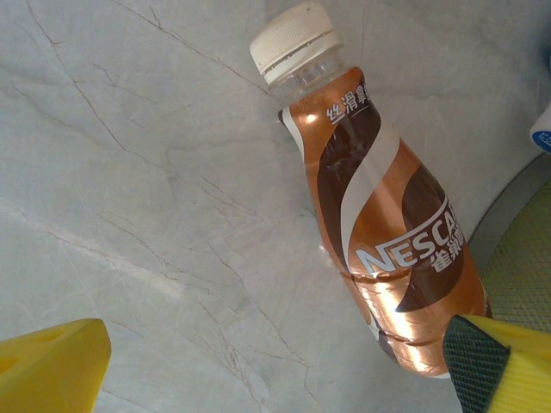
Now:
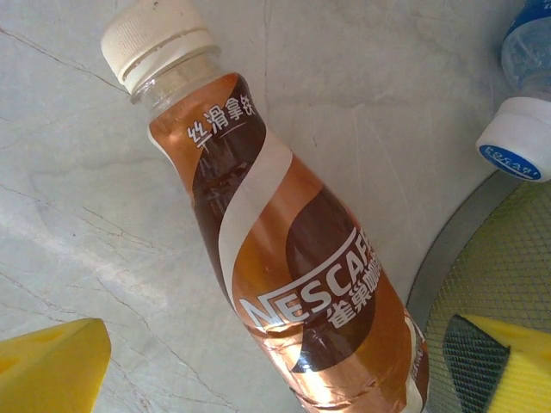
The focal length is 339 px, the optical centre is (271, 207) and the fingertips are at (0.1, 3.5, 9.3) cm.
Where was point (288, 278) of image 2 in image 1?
[403, 230]
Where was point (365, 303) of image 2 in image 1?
[457, 253]
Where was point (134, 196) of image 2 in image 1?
[246, 170]
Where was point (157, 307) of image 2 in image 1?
[253, 269]
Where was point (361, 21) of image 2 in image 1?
[437, 26]
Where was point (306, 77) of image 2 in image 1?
[391, 72]
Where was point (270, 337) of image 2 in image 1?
[379, 282]
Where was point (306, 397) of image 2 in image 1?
[397, 337]
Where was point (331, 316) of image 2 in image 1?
[434, 262]
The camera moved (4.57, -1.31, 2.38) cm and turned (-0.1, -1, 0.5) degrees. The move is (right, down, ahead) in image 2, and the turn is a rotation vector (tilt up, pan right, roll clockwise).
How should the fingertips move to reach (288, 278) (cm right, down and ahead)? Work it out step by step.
Match in image 1: (403, 230)
Lens distortion: small
Corrected for the turn = (403, 230) rotated by (0.1, 1, -0.5) degrees = (410, 228)
Shift in x = 410 - 288 = 122 px
Pixels from centre = 410 - 271 = 139 px
Depth = (focal length * move right - pixels from centre * move ahead) / shift = (339 * 4.57 - 139 * 2.38) / 122 = (1549.23 - 330.82) / 122 = 1218.41 / 122 = 10.0 cm
Right of the camera = (x - centre x) * depth / focal length = (288 - 271) * 10.0 / 339 = 0.5 cm
Down from the camera = (y - centre y) * depth / focal length = (278 - 207) * 10.0 / 339 = 2.1 cm
Offset = (right, down, depth) - fingertips = (0.5, 2.1, 10.0) - (0.1, 3.5, 9.3) = (0.4, -1.4, 0.7) cm
Would the fingertips close on that exact spot? maybe
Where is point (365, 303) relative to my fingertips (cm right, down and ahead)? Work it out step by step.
Match in image 1: (457, 253)
Lens distortion: small
Corrected for the turn = (457, 253) rotated by (0.1, 1, -0.5) degrees = (465, 251)
Shift in x = 465 - 365 = 100 px
Pixels from centre = 465 - 271 = 194 px
Depth = (focal length * move right - pixels from centre * move ahead) / shift = (339 * 4.57 - 194 * 2.38) / 100 = (1549.23 - 461.72) / 100 = 1087.51 / 100 = 10.9 cm
Right of the camera = (x - centre x) * depth / focal length = (365 - 271) * 10.9 / 339 = 3.0 cm
Down from the camera = (y - centre y) * depth / focal length = (303 - 207) * 10.9 / 339 = 3.1 cm
Offset = (right, down, depth) - fingertips = (3.0, 3.1, 10.9) - (0.1, 3.5, 9.3) = (2.9, -0.4, 1.6) cm
Would the fingertips close on that exact spot? no
